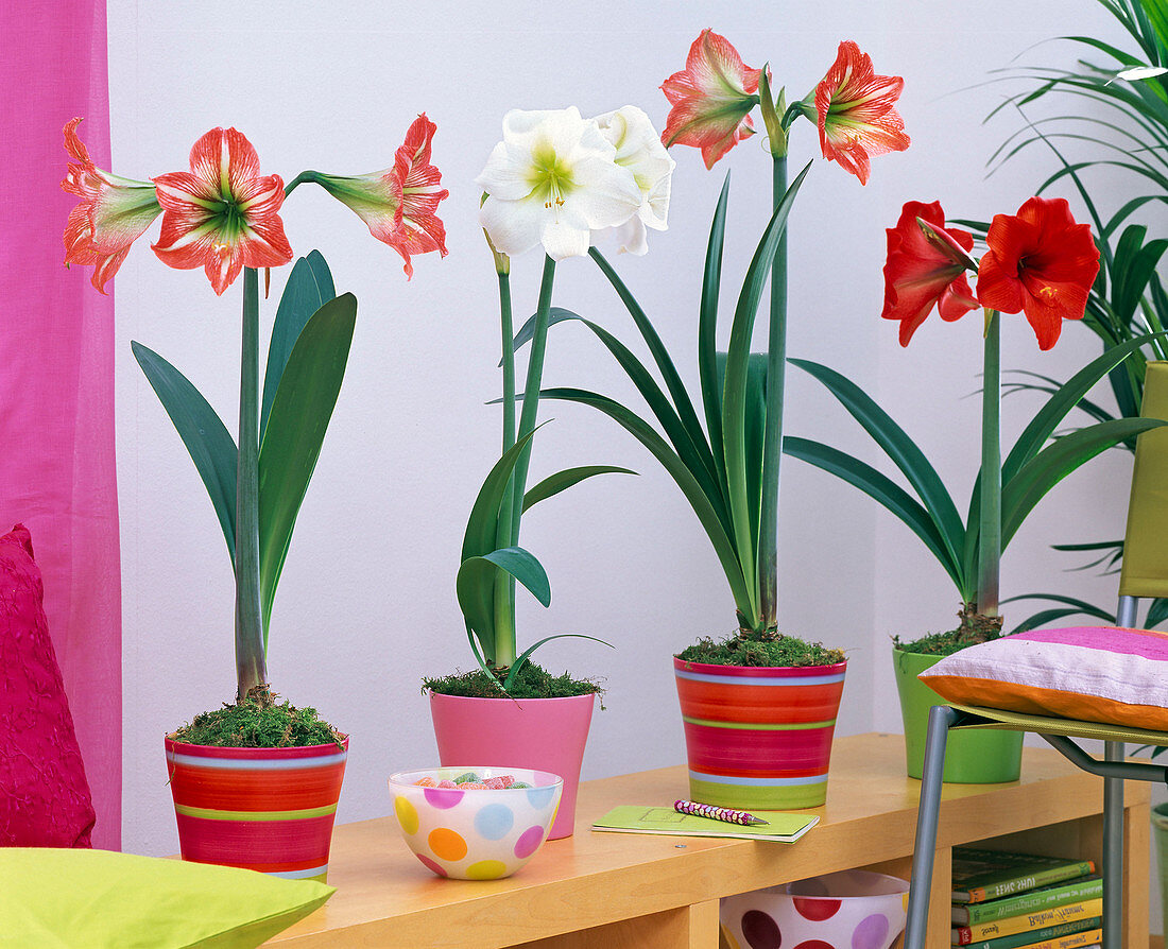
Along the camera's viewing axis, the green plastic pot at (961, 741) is 6ft out.
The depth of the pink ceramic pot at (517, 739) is 6ft.
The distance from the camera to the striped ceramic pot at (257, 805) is 5ft.
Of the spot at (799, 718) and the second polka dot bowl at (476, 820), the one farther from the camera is the spot at (799, 718).
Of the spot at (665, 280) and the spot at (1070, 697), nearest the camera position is the spot at (1070, 697).
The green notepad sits 6ft from the camera.
